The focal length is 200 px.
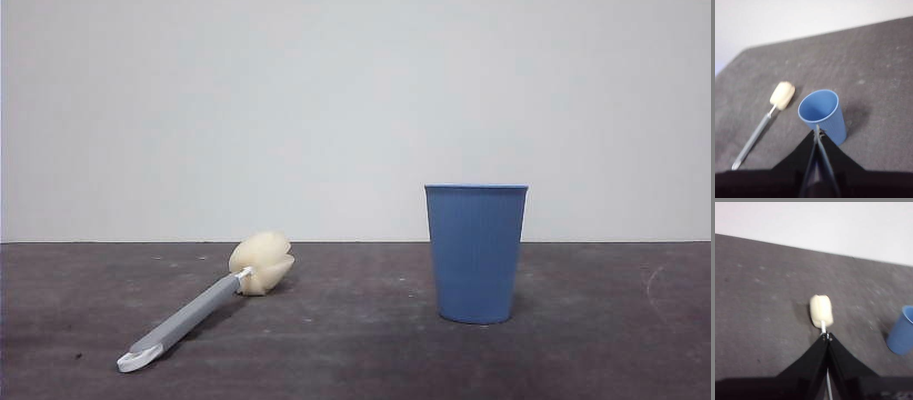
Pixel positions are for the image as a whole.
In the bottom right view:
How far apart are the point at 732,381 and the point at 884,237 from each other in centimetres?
93.3

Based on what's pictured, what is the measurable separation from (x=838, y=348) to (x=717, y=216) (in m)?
0.713

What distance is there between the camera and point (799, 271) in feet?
2.188

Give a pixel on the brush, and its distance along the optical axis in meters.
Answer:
(821,310), 0.459 meters

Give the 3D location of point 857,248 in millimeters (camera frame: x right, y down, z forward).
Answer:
(196, -236, 876)

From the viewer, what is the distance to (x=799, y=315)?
0.501 meters

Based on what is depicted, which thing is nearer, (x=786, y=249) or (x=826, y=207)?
(x=826, y=207)

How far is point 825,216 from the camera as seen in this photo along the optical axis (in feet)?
2.452

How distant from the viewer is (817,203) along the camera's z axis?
71.1 centimetres

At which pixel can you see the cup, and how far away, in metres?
(911,330), 0.408 metres

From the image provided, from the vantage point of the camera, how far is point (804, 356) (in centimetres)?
9.8

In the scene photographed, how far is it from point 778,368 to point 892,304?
1.544 feet

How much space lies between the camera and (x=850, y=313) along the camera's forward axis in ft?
1.854

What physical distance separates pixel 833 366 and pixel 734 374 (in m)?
0.292

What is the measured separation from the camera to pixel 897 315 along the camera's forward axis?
623 millimetres

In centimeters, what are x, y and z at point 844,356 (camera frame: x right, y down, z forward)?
(1.5, 2.7, 9.5)

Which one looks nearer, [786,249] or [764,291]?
[764,291]

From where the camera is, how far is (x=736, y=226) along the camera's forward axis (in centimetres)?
69.8
